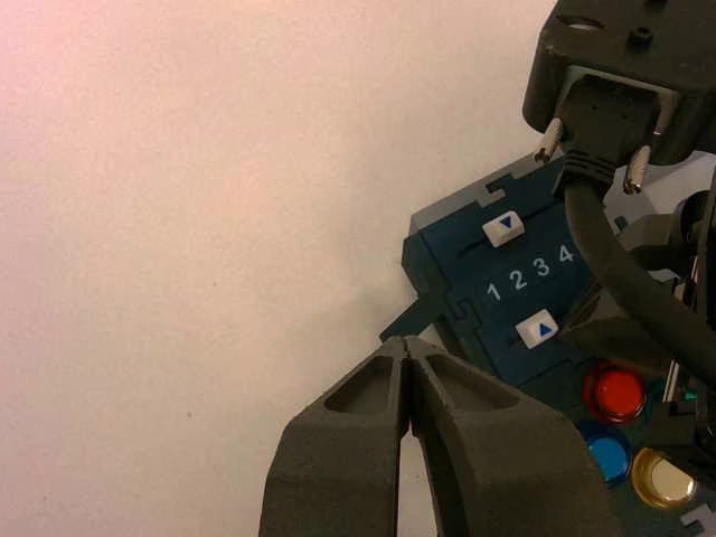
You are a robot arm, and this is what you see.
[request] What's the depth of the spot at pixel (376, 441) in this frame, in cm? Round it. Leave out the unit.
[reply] 8
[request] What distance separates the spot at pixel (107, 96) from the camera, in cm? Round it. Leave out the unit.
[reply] 40
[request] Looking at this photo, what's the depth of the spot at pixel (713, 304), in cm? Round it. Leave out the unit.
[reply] 13
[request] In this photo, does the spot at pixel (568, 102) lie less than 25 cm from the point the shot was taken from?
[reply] yes
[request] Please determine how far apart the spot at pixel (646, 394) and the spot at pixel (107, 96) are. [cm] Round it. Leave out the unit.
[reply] 43
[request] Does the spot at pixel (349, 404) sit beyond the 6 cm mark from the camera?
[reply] yes
